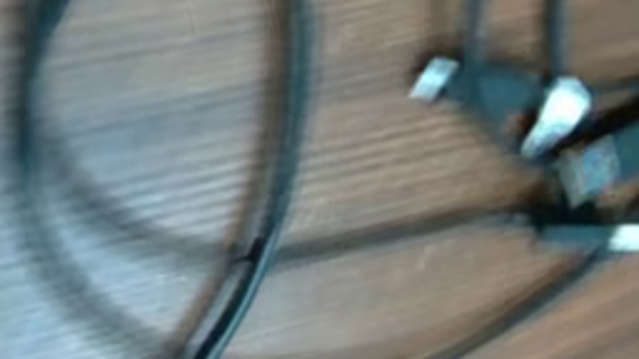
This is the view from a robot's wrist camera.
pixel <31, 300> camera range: 17.8 centimeters
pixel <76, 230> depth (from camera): 17.5 centimeters
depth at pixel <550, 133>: 21.2 centimeters
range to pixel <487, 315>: 24.3 centimeters
